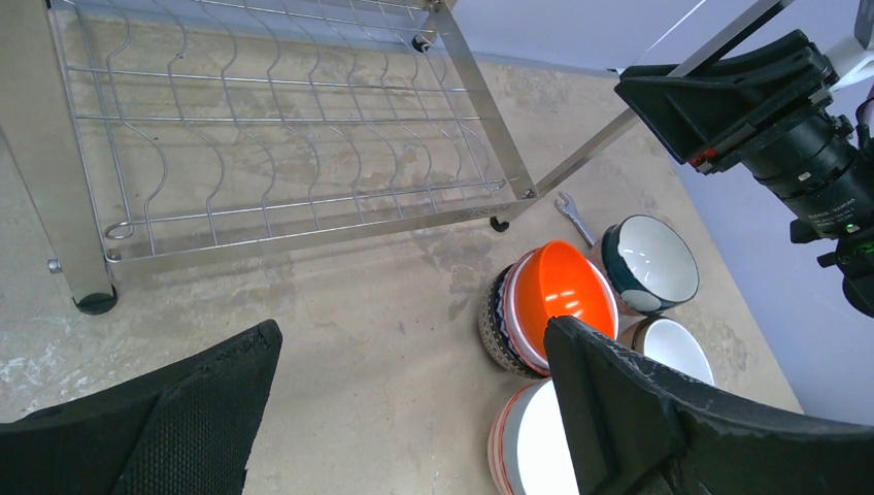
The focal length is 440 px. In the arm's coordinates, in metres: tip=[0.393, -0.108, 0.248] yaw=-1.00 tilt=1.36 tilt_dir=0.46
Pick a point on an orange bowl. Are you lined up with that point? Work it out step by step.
Orange bowl: at (560, 291)
Where the gripper would land if lowered straight down: (283, 419)
Error right in the image ≈ 0.204 m
Error up in the image ≈ 0.112 m
Image right, in the arm's axes = (cos(yaw), sin(yaw)) = (cos(-1.00), sin(-1.00)) = (0.540, -0.841)
Image up, in the arm's axes = (-sin(yaw), cos(yaw)) = (0.841, 0.540)
Move = error right * image right + error up * image up = 0.204 * (0.540, -0.841) + 0.112 * (0.841, 0.540) = (0.204, -0.111) m
New position = tip + move = (0.393, -0.108) + (0.204, -0.111) = (0.597, -0.219) m
Length of the move = sqrt(0.204^2 + (-0.111)^2) = 0.232 m
Lined up (within 0.02 m)? 0.232 >= 0.02, so no
